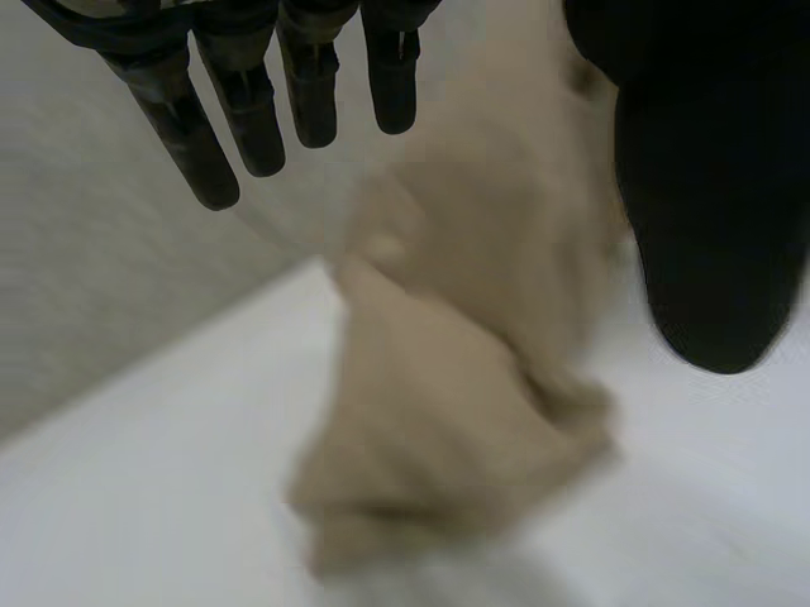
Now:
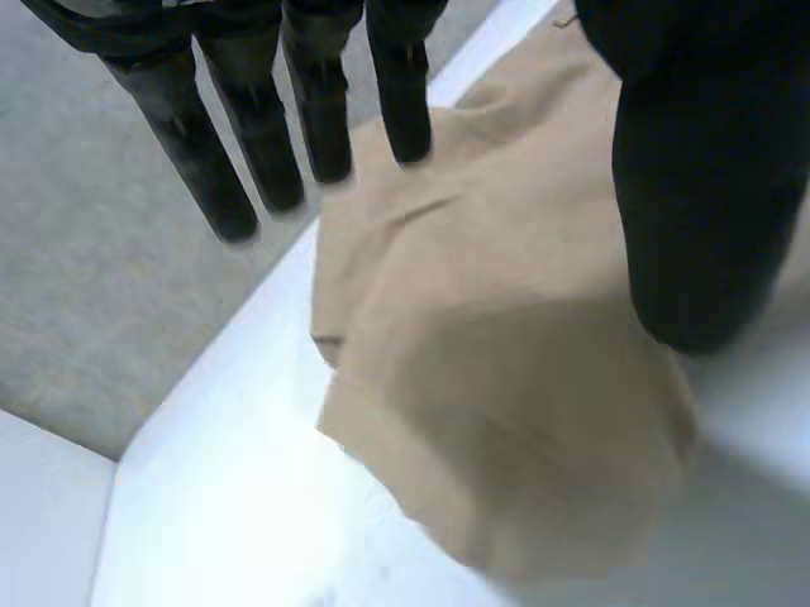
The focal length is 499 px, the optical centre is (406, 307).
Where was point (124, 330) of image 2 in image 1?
out of view
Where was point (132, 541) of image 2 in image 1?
out of view
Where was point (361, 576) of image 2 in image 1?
out of view
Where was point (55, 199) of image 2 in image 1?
out of view
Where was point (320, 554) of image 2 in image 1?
out of view
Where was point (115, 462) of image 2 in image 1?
out of view
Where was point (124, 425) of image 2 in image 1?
out of view
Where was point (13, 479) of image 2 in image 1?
out of view
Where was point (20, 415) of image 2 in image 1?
out of view
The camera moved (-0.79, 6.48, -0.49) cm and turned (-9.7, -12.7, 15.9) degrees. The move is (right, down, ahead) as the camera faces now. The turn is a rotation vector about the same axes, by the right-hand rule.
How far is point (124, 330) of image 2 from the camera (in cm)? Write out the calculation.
In image 1: out of view, so can't triangulate
Depth ≈ 71.6 cm
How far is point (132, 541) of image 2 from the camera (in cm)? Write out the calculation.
In image 1: out of view, so can't triangulate
Depth ≈ 51.9 cm
